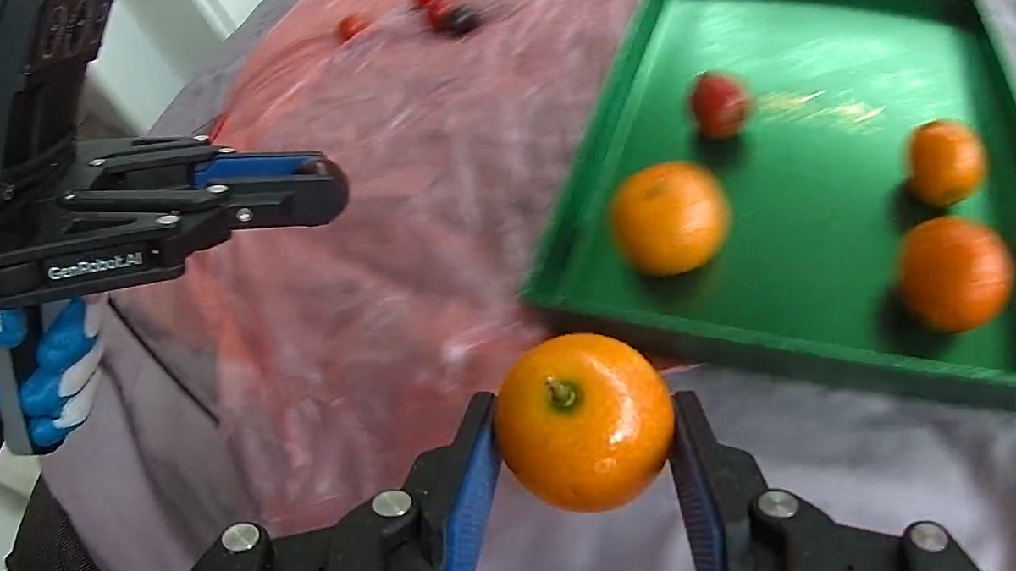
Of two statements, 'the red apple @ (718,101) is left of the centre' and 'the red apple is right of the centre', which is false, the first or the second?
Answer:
The first
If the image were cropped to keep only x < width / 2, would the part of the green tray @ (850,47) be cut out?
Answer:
Yes
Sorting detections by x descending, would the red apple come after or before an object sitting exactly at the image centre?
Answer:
Before
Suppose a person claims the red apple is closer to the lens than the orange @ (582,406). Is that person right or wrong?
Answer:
Wrong
